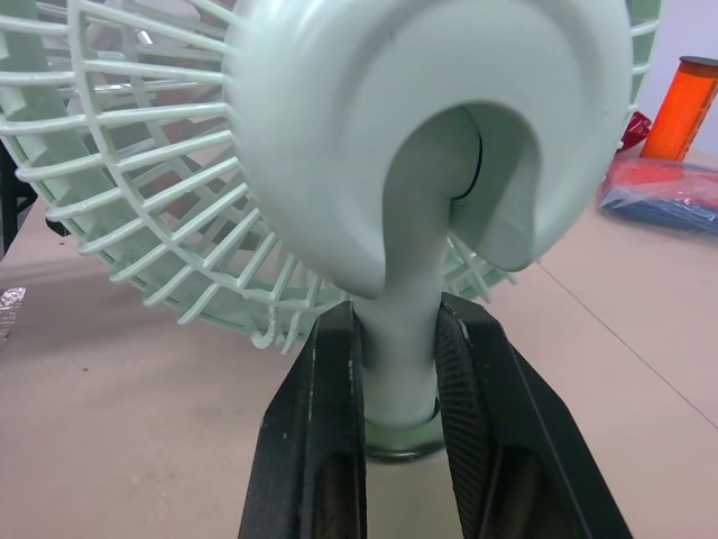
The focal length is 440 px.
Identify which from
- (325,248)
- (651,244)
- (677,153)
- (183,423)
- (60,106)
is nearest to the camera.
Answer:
(325,248)

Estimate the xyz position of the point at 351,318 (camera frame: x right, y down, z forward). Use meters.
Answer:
(-0.001, 0.009, 0.078)

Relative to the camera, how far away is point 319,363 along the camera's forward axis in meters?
0.068

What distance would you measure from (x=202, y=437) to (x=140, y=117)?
6.78 inches

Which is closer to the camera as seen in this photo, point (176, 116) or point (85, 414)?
point (176, 116)

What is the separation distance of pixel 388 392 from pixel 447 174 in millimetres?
48

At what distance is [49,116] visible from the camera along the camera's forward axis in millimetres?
80

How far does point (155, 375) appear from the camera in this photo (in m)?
0.235

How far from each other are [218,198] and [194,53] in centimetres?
2.6

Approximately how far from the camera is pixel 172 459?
0.198 metres

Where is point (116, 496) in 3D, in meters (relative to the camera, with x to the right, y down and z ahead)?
(-0.102, 0.095, 0.184)

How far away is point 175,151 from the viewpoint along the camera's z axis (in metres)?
0.081

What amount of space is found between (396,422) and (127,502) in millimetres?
149

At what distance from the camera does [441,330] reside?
0.081 meters

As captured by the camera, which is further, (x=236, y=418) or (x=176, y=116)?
(x=236, y=418)

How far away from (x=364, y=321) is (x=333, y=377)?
1.9 centimetres

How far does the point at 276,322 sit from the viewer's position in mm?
97

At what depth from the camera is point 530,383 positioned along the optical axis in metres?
0.065

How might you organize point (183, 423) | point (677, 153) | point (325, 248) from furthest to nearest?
point (677, 153) → point (183, 423) → point (325, 248)

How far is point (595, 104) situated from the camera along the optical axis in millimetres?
58

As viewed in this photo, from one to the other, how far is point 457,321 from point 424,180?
0.95 inches

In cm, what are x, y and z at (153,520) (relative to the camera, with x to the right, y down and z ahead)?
(-8.3, 10.1, 17.7)

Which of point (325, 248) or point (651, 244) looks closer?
point (325, 248)
